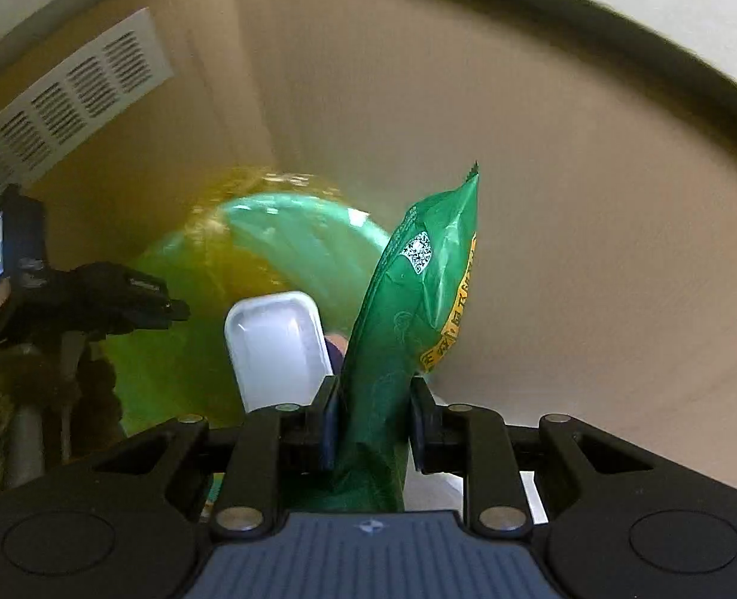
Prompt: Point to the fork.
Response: There isn't a fork in this view.

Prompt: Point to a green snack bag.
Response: (x=415, y=295)

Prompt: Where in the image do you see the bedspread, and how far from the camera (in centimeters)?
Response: I don't see the bedspread anywhere in the frame.

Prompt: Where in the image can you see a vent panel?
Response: (x=44, y=128)

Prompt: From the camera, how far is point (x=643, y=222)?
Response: I'd say 20.5 centimetres.

